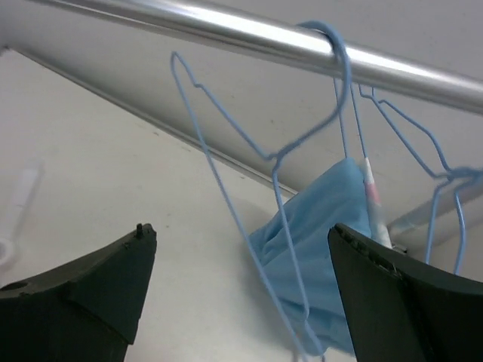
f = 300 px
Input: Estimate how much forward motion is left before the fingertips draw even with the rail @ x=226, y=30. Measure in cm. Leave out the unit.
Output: 6.5
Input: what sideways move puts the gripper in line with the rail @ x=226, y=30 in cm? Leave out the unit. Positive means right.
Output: -0.4
